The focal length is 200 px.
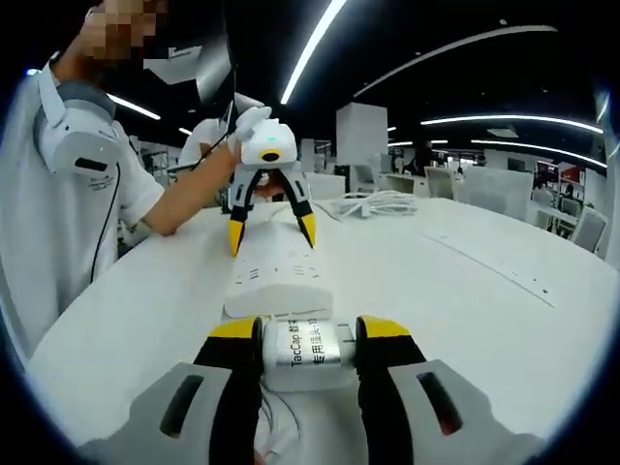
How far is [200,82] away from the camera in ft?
2.840

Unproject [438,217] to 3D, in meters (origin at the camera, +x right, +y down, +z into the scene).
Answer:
(0.356, -0.039, 0.485)

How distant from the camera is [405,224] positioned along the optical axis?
16.66 inches

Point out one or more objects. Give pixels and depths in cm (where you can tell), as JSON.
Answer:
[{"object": "white shirt", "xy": [77, 194]}, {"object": "printed charger", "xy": [308, 351], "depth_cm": 8.2}, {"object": "strip", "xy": [282, 270], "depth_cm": 17.2}]

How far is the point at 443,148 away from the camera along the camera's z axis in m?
4.079

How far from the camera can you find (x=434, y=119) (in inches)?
146.29

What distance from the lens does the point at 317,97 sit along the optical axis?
162.43 inches

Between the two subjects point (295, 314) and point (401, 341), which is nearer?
point (401, 341)

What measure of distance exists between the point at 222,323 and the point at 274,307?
0.048 meters

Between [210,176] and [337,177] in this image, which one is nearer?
[210,176]

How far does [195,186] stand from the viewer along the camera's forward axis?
0.347 metres

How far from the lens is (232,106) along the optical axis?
2.346ft

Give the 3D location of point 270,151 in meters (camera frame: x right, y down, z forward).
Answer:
(-0.049, -0.101, 0.240)

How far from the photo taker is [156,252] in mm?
291

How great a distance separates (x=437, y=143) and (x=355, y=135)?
2224 millimetres

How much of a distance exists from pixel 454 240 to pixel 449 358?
0.286 m

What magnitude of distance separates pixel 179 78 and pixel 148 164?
2.799 meters

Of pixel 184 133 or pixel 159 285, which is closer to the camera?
pixel 159 285
